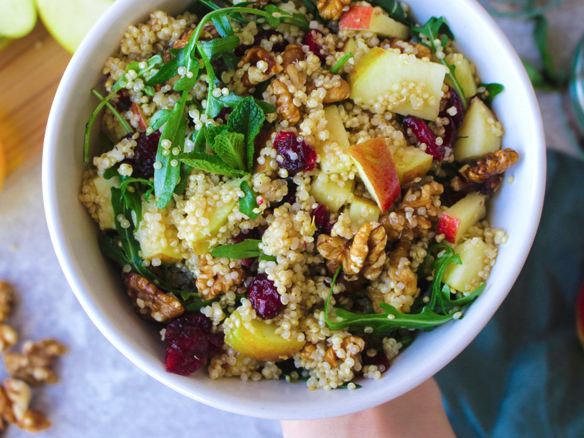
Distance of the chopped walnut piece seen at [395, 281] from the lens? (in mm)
About 281 mm.
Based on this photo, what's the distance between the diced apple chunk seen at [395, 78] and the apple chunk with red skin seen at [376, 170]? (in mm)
Roughly 34 mm in a straight line.
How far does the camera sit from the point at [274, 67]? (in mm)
I'd say 286 mm.
